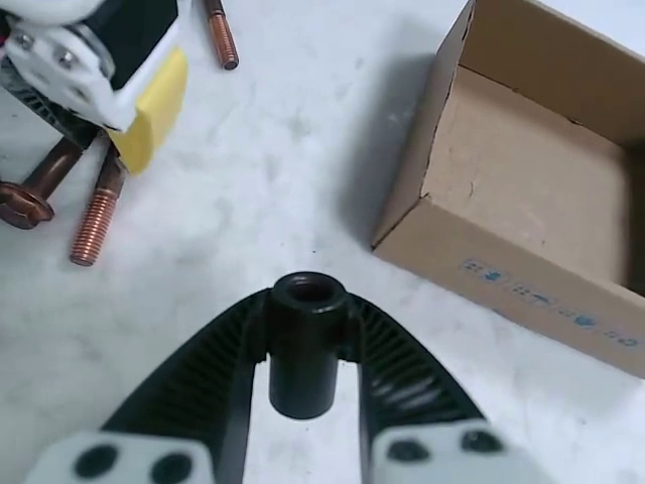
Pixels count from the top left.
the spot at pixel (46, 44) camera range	10.4 centimetres
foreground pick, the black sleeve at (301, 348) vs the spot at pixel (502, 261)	The black sleeve at (301, 348)
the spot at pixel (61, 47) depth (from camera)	10.4 centimetres
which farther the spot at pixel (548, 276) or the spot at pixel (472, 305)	The spot at pixel (472, 305)
